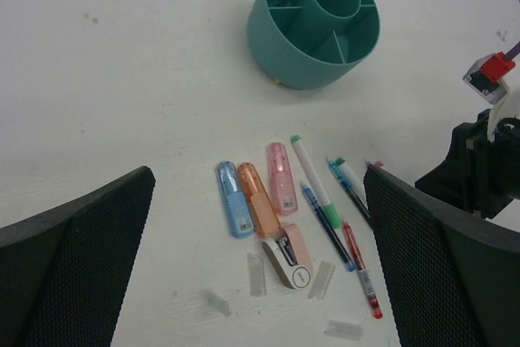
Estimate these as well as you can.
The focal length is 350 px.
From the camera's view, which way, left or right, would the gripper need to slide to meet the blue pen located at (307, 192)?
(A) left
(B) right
B
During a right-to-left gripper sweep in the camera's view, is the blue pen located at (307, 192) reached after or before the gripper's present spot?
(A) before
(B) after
A
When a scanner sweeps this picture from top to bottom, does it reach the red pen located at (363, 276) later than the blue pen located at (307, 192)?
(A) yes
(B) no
A
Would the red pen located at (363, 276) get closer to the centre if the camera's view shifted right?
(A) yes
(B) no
A
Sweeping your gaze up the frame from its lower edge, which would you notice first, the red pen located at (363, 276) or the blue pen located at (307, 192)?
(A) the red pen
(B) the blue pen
A
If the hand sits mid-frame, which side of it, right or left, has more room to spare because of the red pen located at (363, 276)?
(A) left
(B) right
A
